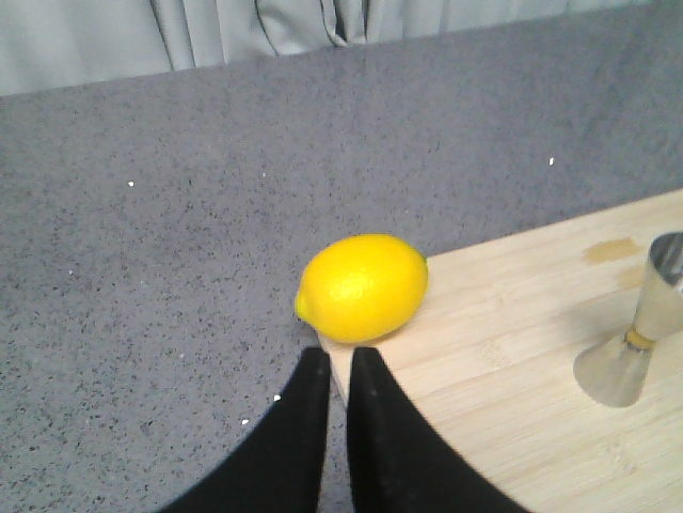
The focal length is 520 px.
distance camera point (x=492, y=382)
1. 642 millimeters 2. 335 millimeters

2

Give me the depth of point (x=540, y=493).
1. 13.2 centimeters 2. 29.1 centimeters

2

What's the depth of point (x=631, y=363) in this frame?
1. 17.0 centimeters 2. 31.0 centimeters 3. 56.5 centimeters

2

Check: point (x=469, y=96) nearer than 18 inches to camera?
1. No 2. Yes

1

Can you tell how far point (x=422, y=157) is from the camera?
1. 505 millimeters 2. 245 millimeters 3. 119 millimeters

1

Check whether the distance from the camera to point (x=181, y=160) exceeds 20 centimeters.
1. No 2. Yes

2

